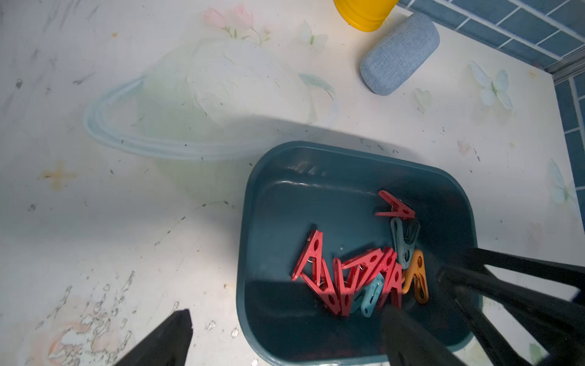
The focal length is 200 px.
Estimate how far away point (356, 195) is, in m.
0.258
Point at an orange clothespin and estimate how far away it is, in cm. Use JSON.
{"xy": [415, 273], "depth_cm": 25.2}
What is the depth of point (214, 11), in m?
0.247
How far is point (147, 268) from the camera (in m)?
0.188
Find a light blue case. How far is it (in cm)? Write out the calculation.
Location: (401, 52)
Edge pixels: (384, 37), (415, 70)
Size in the image = √((415 − 384)² + (70 − 37)²) = 45 px
Real size ≈ 5.9 cm
Depth = focal length × real size ÷ size in the image = 200 × 5.9 ÷ 45 = 26.2 cm
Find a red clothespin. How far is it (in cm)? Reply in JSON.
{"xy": [401, 211], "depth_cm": 25.9}
